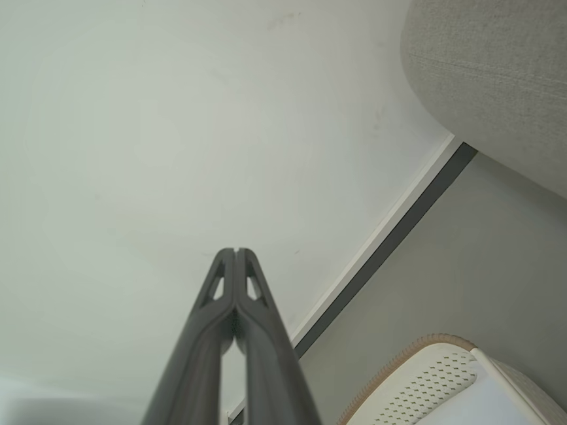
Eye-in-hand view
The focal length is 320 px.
Assess if the basket at (411,390) is at a larger distance from the camera than the seat at (541,75). (yes/no)
yes
How much more distant from the viewpoint is the surface at (335,95) than the surface at (527,167)? Reply in plain English.
The surface at (335,95) is farther from the camera than the surface at (527,167) by 0.235 metres.
What's the depth to the surface at (347,124)? Reply in plain English.
From where the picture was taken, the surface at (347,124) is about 0.577 metres away.
The surface at (467,305) and the surface at (509,33): which one is nearer to the camera? Reply in plain English.
Comparing the surface at (467,305) with the surface at (509,33), the nearer to the camera is the surface at (509,33).
At what distance from the camera does the surface at (341,9) appear? Reply in plain English.
The surface at (341,9) lies at roughly 0.489 metres from the camera.
Need depth of the surface at (318,126) from the camera. Reply in plain English.
The depth of the surface at (318,126) is 0.569 metres.
How much distance lies between the basket at (411,390) and the seat at (541,75), point to point? Reply in plain English.
Measured point to point, the basket at (411,390) and the seat at (541,75) are 0.430 metres apart.
